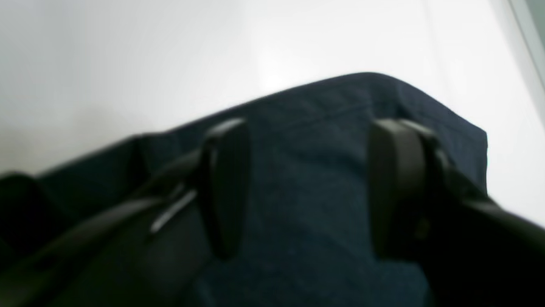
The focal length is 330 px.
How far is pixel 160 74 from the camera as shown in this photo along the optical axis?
0.599 ft

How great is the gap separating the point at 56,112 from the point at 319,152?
0.481 ft

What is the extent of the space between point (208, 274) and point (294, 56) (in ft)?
0.49

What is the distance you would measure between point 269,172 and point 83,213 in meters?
0.10

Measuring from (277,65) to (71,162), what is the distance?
129mm

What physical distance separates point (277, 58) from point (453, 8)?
28.1 cm

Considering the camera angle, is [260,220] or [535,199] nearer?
[260,220]

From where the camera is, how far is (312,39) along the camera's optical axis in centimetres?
24.3

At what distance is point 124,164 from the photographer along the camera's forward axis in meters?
0.17

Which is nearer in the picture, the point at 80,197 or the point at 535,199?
the point at 80,197

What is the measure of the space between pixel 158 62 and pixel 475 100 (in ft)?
1.15

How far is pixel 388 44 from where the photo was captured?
29.1 centimetres

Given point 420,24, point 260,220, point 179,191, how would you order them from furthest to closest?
point 420,24, point 260,220, point 179,191

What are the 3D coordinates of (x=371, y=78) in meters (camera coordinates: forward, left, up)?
(0.270, -0.083, 0.063)

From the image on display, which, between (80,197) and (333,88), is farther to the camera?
(333,88)

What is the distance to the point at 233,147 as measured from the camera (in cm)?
10.4

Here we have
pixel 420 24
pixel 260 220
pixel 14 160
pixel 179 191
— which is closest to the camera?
pixel 179 191

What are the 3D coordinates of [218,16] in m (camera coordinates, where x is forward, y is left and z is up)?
(0.206, 0.032, 0.082)

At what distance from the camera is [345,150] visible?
24.2 centimetres

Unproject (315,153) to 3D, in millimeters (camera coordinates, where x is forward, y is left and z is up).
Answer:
(227, -30, 0)

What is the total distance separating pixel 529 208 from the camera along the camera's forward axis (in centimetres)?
41.1

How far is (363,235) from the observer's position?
0.782 ft

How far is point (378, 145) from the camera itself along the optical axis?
3.88 inches
